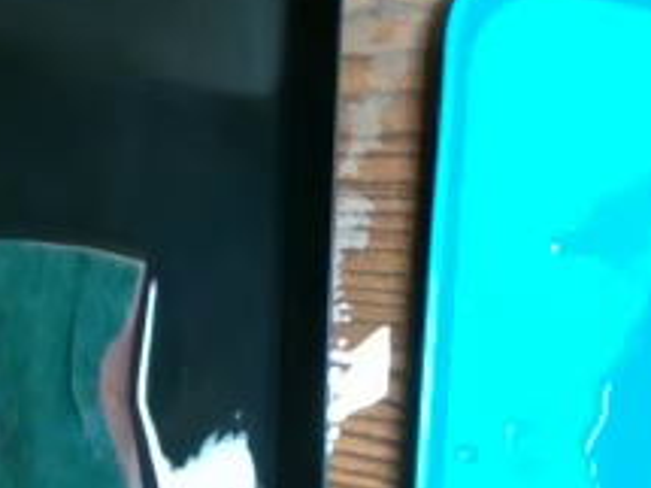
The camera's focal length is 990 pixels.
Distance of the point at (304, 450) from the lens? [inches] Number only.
11.1
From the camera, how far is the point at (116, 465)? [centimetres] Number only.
26.4
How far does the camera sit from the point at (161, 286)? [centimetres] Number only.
30.0
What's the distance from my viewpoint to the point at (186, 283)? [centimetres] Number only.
30.1
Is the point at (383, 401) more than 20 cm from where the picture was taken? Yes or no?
Yes
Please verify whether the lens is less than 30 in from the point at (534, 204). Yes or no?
Yes
